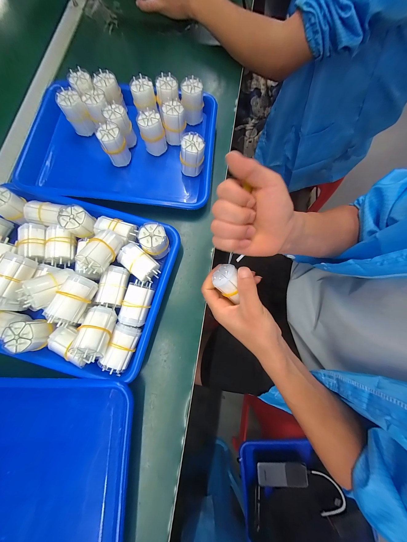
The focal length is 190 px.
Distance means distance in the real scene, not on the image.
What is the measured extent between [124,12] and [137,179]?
1.424 ft

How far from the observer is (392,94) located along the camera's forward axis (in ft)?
1.585

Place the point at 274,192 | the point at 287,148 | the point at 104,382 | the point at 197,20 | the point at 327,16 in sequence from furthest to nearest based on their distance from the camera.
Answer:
the point at 287,148 → the point at 197,20 → the point at 327,16 → the point at 104,382 → the point at 274,192

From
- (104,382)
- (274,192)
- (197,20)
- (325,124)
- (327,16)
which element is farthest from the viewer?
(325,124)

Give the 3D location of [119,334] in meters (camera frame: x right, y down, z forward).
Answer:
(-0.115, 0.087, 0.258)

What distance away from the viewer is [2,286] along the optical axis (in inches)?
9.35

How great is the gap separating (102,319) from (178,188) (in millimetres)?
257

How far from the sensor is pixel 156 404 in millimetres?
277

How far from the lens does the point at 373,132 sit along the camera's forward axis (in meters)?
0.577

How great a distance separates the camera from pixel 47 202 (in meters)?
0.307

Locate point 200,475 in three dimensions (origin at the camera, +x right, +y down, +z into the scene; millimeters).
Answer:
(-11, 806, 743)

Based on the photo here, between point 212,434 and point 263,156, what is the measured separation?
121.3 cm

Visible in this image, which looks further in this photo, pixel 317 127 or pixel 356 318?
pixel 317 127

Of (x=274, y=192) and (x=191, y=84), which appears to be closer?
(x=274, y=192)

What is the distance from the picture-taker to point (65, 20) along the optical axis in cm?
46.3

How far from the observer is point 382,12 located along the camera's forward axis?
29.4 cm

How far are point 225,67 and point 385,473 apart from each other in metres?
0.744

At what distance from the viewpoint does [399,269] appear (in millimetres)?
211

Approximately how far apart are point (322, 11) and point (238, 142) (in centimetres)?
33.3

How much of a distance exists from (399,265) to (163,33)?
2.181 ft

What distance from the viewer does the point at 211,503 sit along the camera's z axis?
23.16 inches

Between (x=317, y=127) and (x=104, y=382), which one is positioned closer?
(x=104, y=382)

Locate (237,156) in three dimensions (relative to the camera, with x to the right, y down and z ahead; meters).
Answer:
(0.037, -0.124, 0.204)
